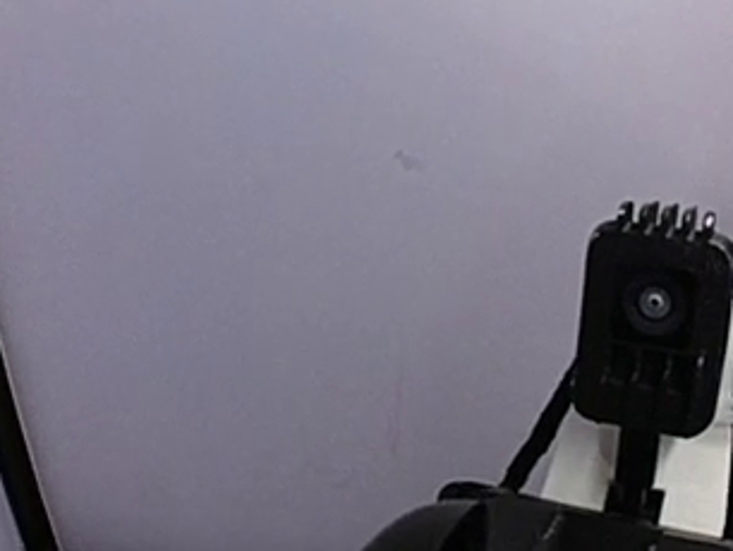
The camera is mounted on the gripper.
What's the depth to the point at 149,513, in centimeters? Answer in a sentence. -> In this image, the depth of the point at 149,513 is roughly 85.5 cm.
Which is further into the scene, the point at 137,451 or the point at 123,37? Answer in a sentence. -> Measured from the camera, the farther of the point at 137,451 and the point at 123,37 is the point at 137,451.
Answer this for the image: the point at 501,264 closer to the camera than the point at 314,427? (yes/no) -> yes
Depth of the point at 63,418 from the viewer, in centimeters? Answer in a sentence. -> From where the picture was taken, the point at 63,418 is about 85.6 cm away.
Determine whether the point at 540,63 is located at a distance greater than 100 cm from the camera. (yes/no) -> no
Estimate how far the point at 123,37 lies from the point at 63,418 in the physical scene. (Unit: centimeters) Answer in a sentence. -> A string stretched from the point at 63,418 to the point at 123,37 would measure 41.6 cm.
